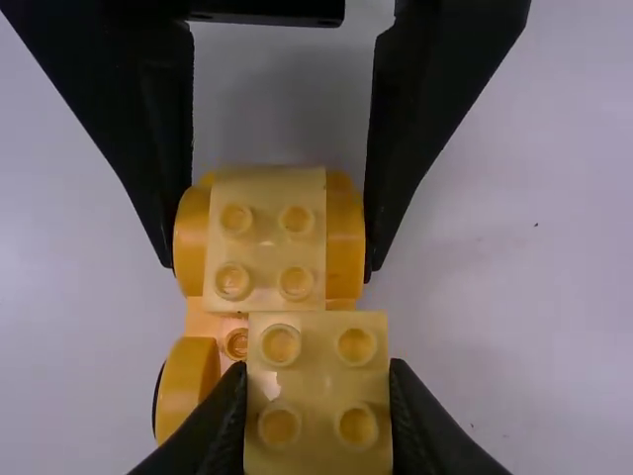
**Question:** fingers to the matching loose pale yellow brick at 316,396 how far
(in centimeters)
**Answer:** The matching loose pale yellow brick at 316,396 is 1.3 centimeters away.

